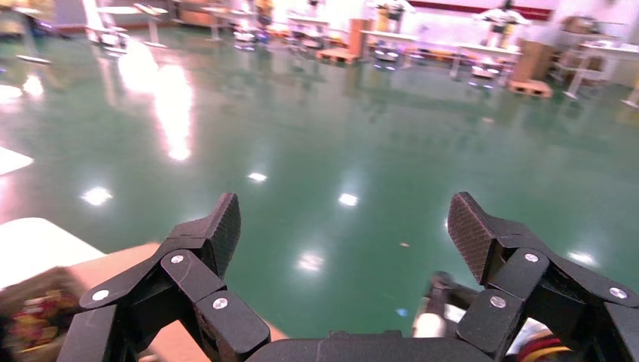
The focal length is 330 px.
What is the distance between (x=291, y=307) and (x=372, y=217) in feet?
2.883

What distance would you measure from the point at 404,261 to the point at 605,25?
5928 millimetres

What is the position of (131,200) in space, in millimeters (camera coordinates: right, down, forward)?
(-1164, 101, 1999)

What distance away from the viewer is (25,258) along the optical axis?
0.765m

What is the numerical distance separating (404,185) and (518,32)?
4.584 metres

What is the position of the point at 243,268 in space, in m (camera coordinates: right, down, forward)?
(-0.396, 0.420, 1.651)

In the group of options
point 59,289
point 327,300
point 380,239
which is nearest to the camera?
point 59,289

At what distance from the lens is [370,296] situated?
1.588 m

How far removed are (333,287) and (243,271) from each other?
453 millimetres

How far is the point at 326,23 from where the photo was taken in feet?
19.209

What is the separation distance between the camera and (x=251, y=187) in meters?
2.285

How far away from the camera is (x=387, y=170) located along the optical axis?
8.955 ft

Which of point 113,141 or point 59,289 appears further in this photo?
point 113,141

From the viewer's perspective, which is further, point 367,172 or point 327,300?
point 367,172

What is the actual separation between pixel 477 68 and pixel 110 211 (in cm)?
611.5

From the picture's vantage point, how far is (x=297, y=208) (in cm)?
213.9

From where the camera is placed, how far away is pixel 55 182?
2.066 metres

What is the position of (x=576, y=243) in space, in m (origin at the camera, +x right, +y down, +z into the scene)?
(1.674, 0.391, 2.142)

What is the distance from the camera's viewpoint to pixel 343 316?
57.92 inches

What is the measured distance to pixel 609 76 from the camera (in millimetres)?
5489

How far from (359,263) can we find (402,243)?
34.2 centimetres

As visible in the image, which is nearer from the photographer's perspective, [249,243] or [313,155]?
[249,243]

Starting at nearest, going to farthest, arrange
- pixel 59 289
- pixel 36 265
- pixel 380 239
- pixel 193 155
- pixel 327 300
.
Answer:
pixel 59 289
pixel 36 265
pixel 327 300
pixel 380 239
pixel 193 155
